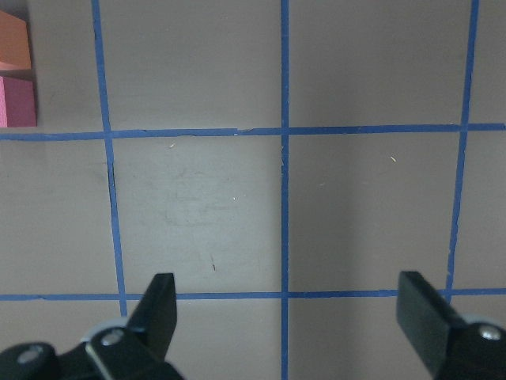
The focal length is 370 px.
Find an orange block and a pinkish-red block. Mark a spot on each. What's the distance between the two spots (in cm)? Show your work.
Orange block: at (14, 51), depth ≈ 45.5 cm
Pinkish-red block: at (16, 91), depth ≈ 46.1 cm
Offset across the image ≈ 4.8 cm
Depth offset = 46.1 - 45.5 = 0.6 cm
Distance = √(offset across the image² + depth offset²) = √(4.8² + 0.6²) = 4.8 cm
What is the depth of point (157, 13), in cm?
47.1
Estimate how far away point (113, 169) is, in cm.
51.2
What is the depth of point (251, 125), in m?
0.50
